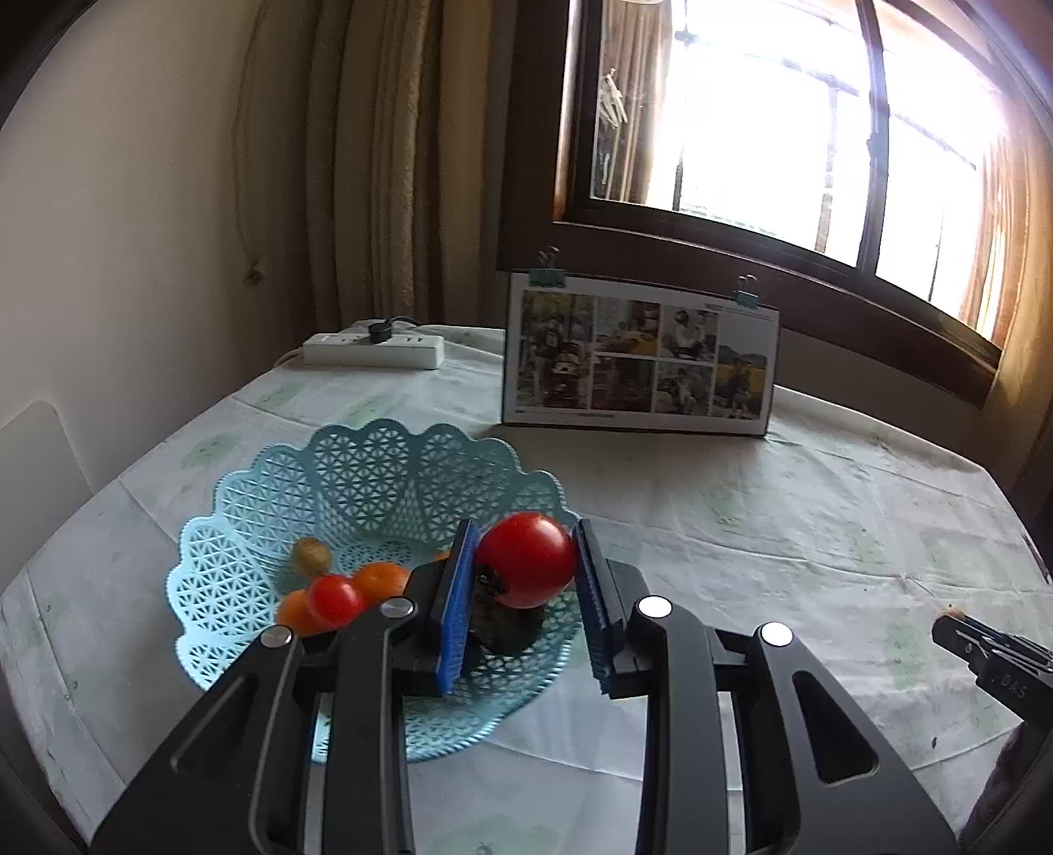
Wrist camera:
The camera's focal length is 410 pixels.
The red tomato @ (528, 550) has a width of 2.3 cm.
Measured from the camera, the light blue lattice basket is 25.9 cm away.
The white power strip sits 46.4 cm from the camera.
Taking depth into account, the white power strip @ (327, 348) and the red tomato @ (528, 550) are 45.7 cm apart.
